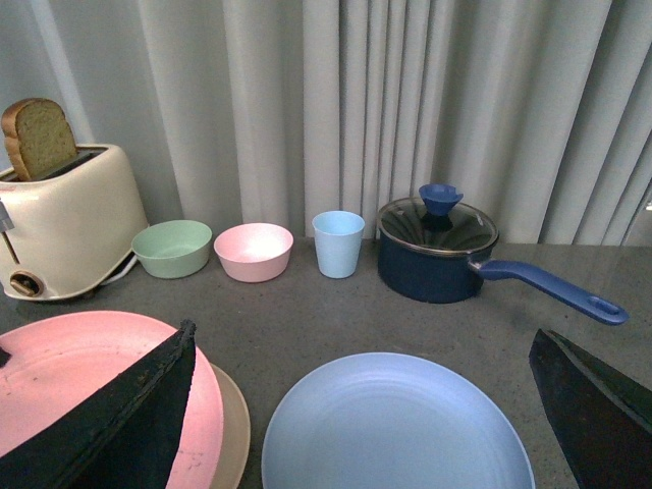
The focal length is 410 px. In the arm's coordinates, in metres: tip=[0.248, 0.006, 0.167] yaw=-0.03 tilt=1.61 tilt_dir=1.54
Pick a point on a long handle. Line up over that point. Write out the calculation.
Long handle: pixel (594, 306)
Spot straight below the gripper: below the picture
Error right in the picture ~ 0.261 m
Error up in the picture ~ 0.257 m
Picture right, in the arm's axes = (cos(yaw), sin(yaw)) = (cos(-0.03), sin(-0.03)) = (1.000, -0.030)
Picture up, in the arm's axes = (-sin(yaw), cos(yaw)) = (0.030, 1.000)
Move = error right * picture right + error up * picture up = 0.261 * (1.000, -0.030) + 0.257 * (0.030, 1.000) = (0.269, 0.249) m
Target = tip + move = (0.248, 0.006) + (0.269, 0.249) = (0.517, 0.255) m
Length of the move = sqrt(0.269**2 + 0.249**2) = 0.367 m
Lined up before the move (within 0.02 m)? 0.367 >= 0.02, so no
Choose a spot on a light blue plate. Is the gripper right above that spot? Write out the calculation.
Light blue plate: pixel (372, 420)
Spot straight below the gripper: below the picture
Error right in the picture ~ 0.030 m
Error up in the picture ~ 0.191 m
Picture right, in the arm's axes = (cos(yaw), sin(yaw)) = (cos(-0.03), sin(-0.03)) = (1.000, -0.030)
Picture up, in the arm's axes = (-sin(yaw), cos(yaw)) = (0.030, 1.000)
Move = error right * picture right + error up * picture up = 0.030 * (1.000, -0.030) + 0.191 * (0.030, 1.000) = (0.036, 0.190) m
Target = tip + move = (0.248, 0.006) + (0.036, 0.190) = (0.284, 0.196) m
Length of the move = sqrt(0.036**2 + 0.190**2) = 0.193 m
Lined up (within 0.02 m)? 0.193 >= 0.02, so no
